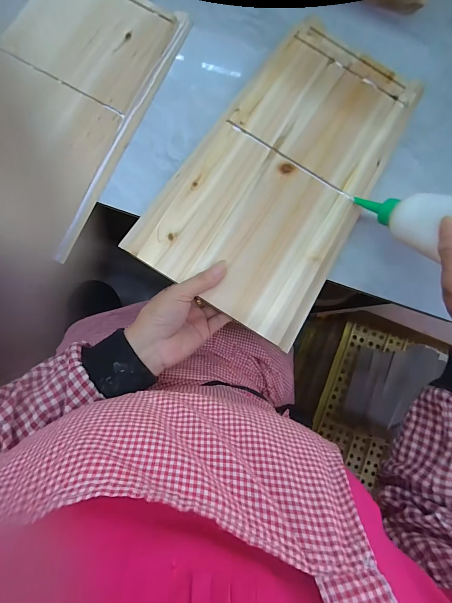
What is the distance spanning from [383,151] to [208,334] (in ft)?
1.048

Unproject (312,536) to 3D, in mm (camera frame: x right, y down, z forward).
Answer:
(47, 127, 170)

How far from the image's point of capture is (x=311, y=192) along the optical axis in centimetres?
37.9

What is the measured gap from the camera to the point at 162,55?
0.413 metres

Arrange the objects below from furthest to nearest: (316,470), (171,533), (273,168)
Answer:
1. (273,168)
2. (316,470)
3. (171,533)

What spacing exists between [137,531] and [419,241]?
0.335 meters

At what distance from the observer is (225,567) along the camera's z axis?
151 mm

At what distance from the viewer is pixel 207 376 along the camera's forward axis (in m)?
0.418

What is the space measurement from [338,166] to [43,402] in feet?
1.337

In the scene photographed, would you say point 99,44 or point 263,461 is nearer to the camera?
point 263,461

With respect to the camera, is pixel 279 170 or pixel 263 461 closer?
pixel 263 461

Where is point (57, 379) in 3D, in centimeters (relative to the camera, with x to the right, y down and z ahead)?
(-15.7, 7.3, 29.2)

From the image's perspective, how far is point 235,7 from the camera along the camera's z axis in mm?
445

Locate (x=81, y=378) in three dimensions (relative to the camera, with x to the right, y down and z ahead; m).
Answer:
(-0.131, 0.070, 0.284)

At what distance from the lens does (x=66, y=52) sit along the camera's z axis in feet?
1.327

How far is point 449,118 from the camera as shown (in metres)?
0.429

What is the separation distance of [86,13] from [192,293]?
1.328 ft

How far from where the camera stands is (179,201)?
14.50 inches

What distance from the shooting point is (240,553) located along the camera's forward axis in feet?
0.514

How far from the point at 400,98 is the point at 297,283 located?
0.918 feet

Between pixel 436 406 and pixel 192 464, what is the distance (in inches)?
10.28

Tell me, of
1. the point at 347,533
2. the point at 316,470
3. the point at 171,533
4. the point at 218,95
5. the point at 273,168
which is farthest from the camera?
the point at 218,95

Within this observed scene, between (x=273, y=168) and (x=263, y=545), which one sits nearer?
(x=263, y=545)
